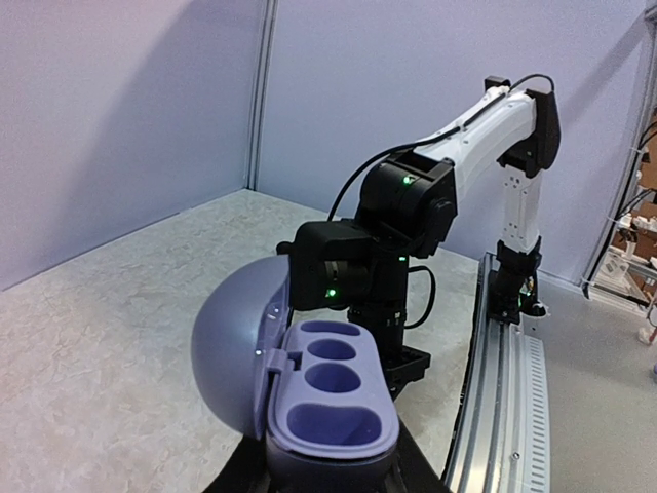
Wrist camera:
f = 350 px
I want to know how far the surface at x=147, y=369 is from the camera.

Along the camera's viewing axis, the surface at x=147, y=369 is 15.0 inches out.

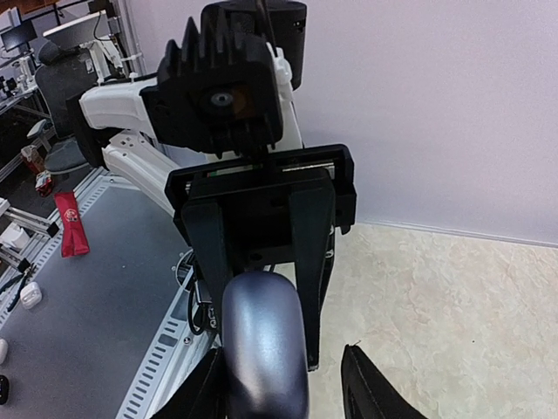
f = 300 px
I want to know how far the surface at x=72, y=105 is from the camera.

Along the camera's viewing axis, the surface at x=72, y=105 is 12.9 inches out.

